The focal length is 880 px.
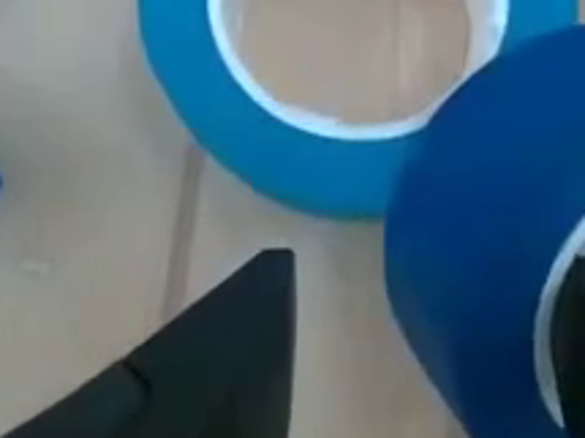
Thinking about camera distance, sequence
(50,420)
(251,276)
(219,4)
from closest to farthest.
(50,420) → (251,276) → (219,4)

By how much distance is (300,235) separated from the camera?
0.479ft

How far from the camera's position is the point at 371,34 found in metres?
0.147

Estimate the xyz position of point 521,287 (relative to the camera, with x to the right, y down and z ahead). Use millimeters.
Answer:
(26, 8, 99)

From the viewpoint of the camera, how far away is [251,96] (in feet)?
0.405

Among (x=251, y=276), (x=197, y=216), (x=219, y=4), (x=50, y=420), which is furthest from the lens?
(x=197, y=216)

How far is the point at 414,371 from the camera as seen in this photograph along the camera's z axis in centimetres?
14.4

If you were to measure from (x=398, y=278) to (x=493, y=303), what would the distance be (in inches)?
0.77

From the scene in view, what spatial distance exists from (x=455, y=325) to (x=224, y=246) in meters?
0.052

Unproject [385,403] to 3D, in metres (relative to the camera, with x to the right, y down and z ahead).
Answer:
(0.015, 0.029, 0.144)

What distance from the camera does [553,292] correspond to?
0.098m

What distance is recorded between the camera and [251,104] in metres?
0.122

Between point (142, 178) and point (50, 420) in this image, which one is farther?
point (142, 178)

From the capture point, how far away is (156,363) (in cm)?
7.7

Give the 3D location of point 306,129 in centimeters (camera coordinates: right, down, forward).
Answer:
(0.2, -1.2, 12.1)

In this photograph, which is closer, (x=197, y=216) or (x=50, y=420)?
(x=50, y=420)

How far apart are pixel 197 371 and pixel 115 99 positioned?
83 mm

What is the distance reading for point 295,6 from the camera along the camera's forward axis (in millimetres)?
148

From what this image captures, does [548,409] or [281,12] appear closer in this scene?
[548,409]

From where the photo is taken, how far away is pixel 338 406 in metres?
0.144

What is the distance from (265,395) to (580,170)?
0.043 m

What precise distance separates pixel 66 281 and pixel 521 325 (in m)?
0.079

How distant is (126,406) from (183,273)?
7.8 cm
